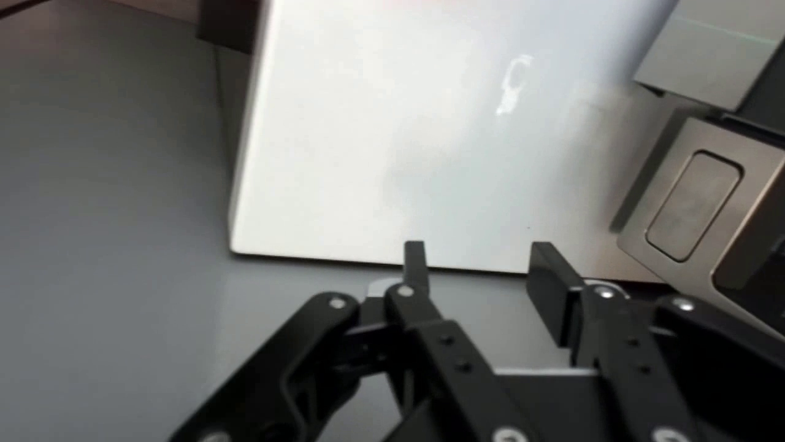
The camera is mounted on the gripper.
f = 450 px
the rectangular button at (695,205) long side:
6 cm.
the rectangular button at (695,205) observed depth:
28 cm.
